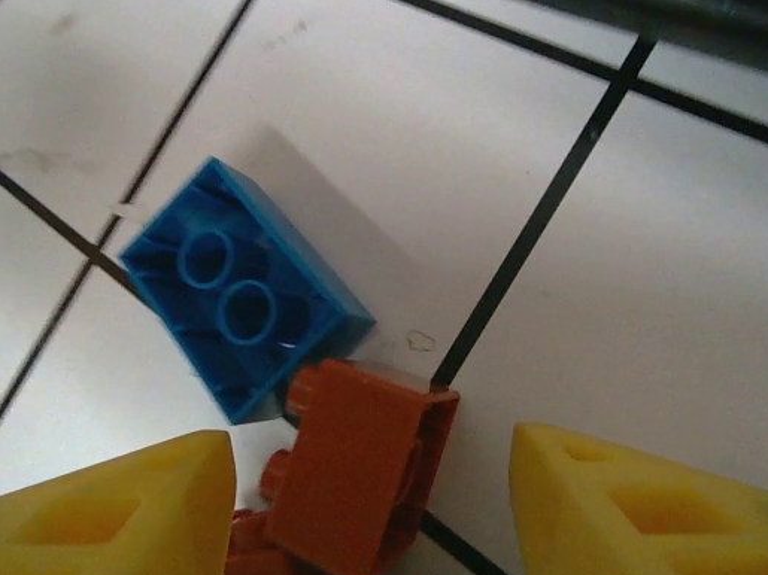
### If each half of the frame held a separate inventory, which half's inventory, left or right, would contain the blue brick near [237, 295]?
left

### If you read the image row by row starting at the bottom edge, which of the blue brick near [237, 295] or the orange brick near [364, 474] comes up first?
the orange brick

### Would tapping the blue brick near [237, 295] from the right move it closer to the middle of the image?
no

### Cutting away the image from the top down, is the orange brick near [364, 474] gone before the blue brick near [237, 295]?
no

